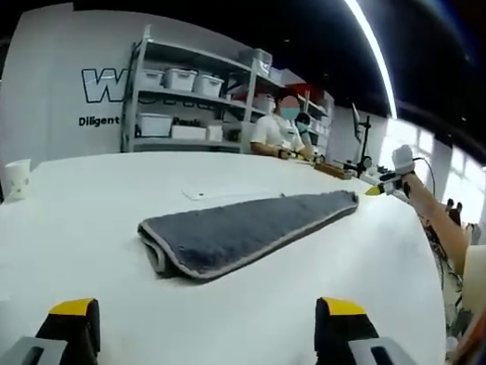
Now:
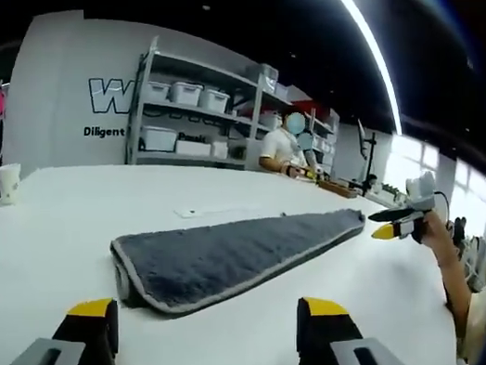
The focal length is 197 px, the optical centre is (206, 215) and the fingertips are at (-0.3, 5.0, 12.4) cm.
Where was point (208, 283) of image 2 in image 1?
[228, 254]
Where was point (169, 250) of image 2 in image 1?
[191, 228]
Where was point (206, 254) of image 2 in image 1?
[222, 230]
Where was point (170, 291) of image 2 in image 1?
[200, 260]
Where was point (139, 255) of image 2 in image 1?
[168, 233]
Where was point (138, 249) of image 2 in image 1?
[166, 228]
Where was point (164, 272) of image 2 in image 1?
[191, 246]
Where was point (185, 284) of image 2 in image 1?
[210, 255]
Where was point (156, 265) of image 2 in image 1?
[183, 240]
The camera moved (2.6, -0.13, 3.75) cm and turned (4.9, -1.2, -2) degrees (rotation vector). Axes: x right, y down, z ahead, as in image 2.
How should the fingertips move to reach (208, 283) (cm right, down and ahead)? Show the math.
Match in image 1: (228, 254)
Lens distortion: small
Corrected for the turn = (228, 254) rotated by (-4.9, 1.2, 2) degrees = (231, 273)
Disparity in x = 231 - 208 = 23 px
Pixels from centre = 231 - 206 = 25 px
Depth = (focal length * move right - pixels from centre * move ahead) / disparity = (197 * 2.6 - 25 * 3.75) / 23 = (512.2 - 93.75) / 23 = 418.45 / 23 = 18.2 cm
Right of the camera: about 0.2 cm
Down from the camera: about 6.6 cm
From the fingertips = (right, down, depth) - fingertips = (0.2, 6.6, 18.2) - (-0.3, 5.0, 12.4) = (0.5, 1.6, 5.8) cm
Between the fingers? no
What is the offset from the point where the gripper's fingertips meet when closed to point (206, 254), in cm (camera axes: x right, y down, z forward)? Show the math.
Match in image 1: (222, 230)
Lens distortion: small
Corrected for the turn = (222, 230) rotated by (-4.9, 1.2, 2) degrees = (226, 248)
Disparity in x = 226 - 206 = 20 px
Pixels from centre = 226 - 206 = 20 px
Depth = (focal length * move right - pixels from centre * move ahead) / disparity = (197 * 2.6 - 20 * 3.75) / 20 = (512.2 - 75) / 20 = 437.2 / 20 = 21.9 cm
Right of the camera = (x - centre x) * depth / focal length = (206 - 206) * 21.9 / 197 = 0.0 cm
Down from the camera = (y - centre y) * depth / focal length = (254 - 215) * 21.9 / 197 = 4.3 cm
From the fingertips = (right, down, depth) - fingertips = (0.0, 4.3, 21.9) - (-0.3, 5.0, 12.4) = (0.3, -0.7, 9.5) cm
Between the fingers? no
